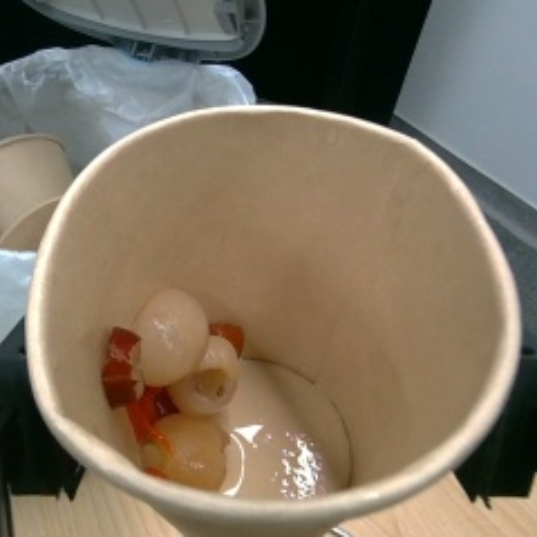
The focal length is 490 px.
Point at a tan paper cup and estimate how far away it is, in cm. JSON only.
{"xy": [278, 209], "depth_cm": 11.8}
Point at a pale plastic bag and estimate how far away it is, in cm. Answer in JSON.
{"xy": [83, 95], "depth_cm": 35.9}
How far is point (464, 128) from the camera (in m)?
1.57
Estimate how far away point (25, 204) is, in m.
0.31
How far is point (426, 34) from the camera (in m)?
1.56
